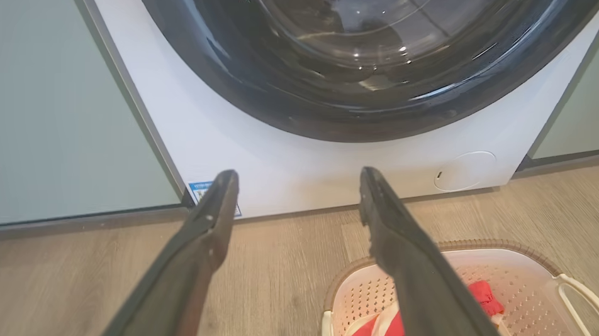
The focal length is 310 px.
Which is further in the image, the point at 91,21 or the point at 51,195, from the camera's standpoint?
the point at 51,195

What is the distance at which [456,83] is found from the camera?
1.185ft

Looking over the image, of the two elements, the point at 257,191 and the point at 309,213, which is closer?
the point at 257,191

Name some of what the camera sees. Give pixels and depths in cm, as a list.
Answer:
- basket [529, 299]: 39.4 cm
- dark round door [378, 23]: 34.9 cm

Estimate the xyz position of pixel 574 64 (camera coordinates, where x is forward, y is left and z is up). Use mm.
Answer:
(399, -387, 144)

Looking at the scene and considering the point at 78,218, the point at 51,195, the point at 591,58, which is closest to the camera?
the point at 591,58

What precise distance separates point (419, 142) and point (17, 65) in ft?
1.764

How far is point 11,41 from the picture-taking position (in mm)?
315

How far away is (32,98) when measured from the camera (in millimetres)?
373

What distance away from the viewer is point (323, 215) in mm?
625

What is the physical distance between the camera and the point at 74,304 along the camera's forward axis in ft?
1.810

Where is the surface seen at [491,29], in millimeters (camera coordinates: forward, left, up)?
(324, -216, 155)

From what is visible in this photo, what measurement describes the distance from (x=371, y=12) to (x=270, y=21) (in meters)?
0.119

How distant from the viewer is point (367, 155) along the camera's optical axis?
0.492 meters

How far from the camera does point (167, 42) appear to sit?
12.72 inches

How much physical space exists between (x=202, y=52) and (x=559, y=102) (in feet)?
1.775

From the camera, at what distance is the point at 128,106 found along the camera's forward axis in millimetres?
396

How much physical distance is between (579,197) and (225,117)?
0.711m
